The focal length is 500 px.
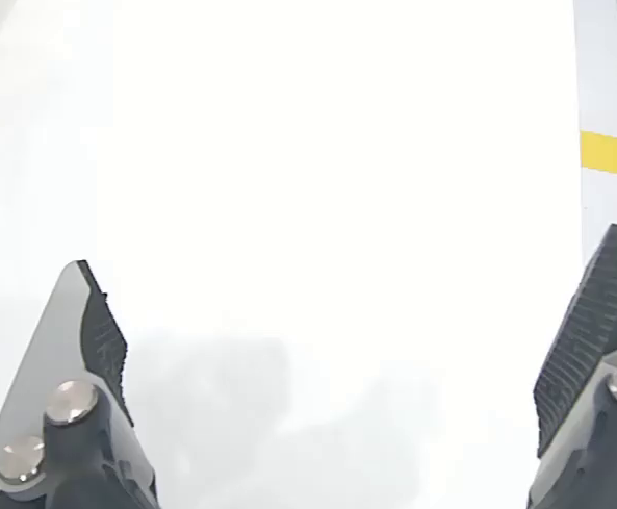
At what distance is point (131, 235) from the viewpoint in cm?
25.6

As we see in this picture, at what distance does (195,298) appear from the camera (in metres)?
0.246

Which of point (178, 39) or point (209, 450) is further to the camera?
point (178, 39)

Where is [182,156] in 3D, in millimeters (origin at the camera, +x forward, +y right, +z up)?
(273, -68, 48)

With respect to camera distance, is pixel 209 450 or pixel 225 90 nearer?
pixel 209 450

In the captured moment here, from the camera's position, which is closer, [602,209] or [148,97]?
[148,97]

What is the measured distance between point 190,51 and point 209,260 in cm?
13.3

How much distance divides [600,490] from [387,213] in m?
0.205

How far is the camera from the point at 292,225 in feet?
0.855

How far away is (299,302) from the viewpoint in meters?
0.246

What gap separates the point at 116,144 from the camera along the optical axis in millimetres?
275

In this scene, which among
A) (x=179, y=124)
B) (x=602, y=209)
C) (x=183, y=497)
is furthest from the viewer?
(x=602, y=209)

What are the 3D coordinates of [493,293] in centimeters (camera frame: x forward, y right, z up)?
(25.1, 9.2, -2.4)

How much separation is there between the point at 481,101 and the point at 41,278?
10.01 inches

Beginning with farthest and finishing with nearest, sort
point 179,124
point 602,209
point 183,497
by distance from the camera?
point 602,209
point 179,124
point 183,497

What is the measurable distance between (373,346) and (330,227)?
6.3 cm

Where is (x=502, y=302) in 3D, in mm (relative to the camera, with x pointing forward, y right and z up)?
(249, 96, -28)

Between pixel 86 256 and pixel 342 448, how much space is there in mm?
148

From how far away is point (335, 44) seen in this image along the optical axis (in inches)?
11.99

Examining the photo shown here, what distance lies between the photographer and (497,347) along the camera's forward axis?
24.1 cm

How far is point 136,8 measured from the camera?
0.308 m

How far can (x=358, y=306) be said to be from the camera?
24.6cm

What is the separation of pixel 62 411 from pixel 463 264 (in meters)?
0.207
